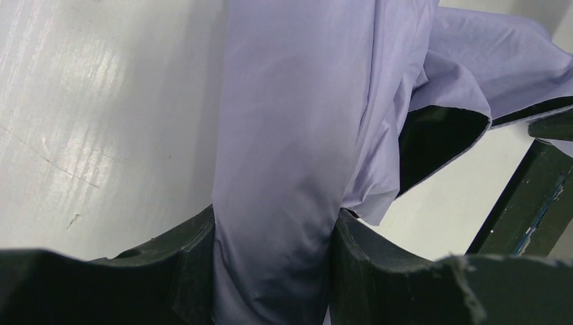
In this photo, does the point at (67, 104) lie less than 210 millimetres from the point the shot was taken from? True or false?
true

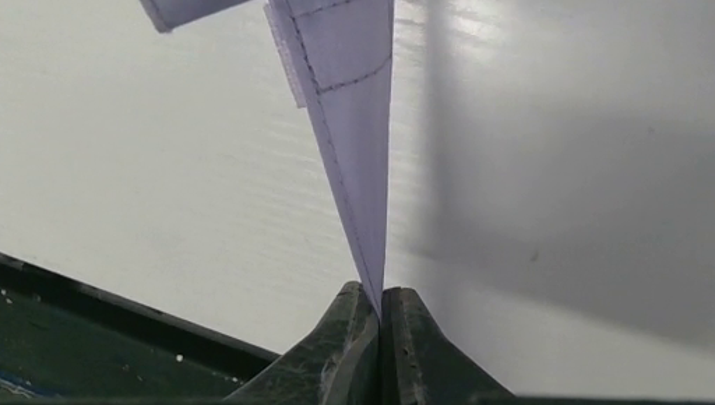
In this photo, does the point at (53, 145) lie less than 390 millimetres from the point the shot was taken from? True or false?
true

